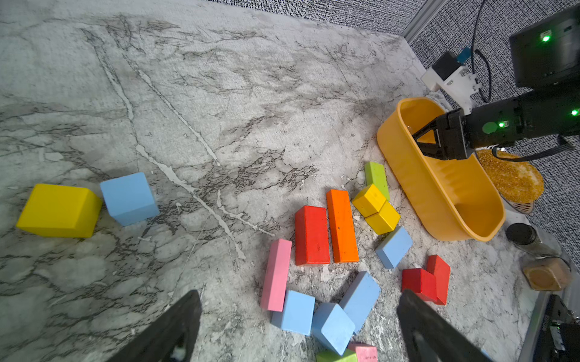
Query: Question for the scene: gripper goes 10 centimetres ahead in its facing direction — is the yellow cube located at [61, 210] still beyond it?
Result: Nope
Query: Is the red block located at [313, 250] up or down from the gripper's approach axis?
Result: Down
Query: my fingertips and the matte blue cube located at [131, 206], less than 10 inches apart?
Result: Yep
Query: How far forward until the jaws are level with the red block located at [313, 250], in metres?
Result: ~0.095 metres
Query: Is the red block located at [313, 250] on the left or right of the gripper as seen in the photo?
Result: Right
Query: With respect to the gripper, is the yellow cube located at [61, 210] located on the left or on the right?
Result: Left
